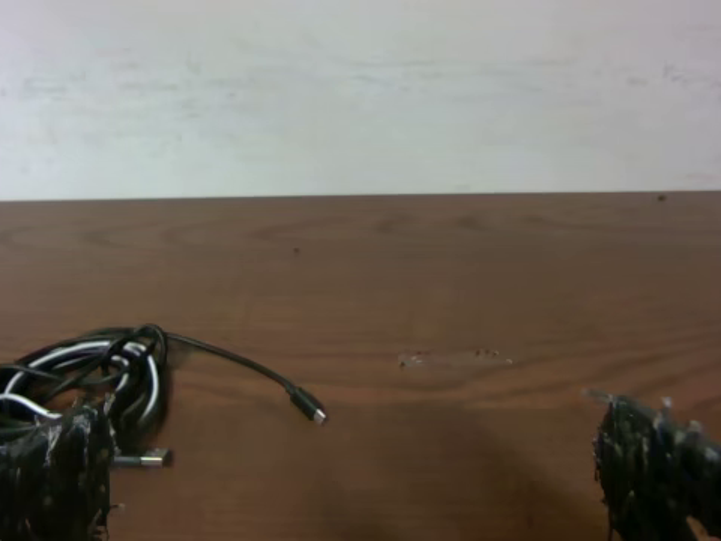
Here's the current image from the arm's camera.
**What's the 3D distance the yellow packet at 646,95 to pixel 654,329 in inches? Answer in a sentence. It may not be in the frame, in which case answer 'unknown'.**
unknown

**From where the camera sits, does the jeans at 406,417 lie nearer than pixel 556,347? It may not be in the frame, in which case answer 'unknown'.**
unknown

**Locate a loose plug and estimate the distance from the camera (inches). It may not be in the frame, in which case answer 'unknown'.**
307,406, 12.2 in

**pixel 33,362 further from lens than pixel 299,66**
No.

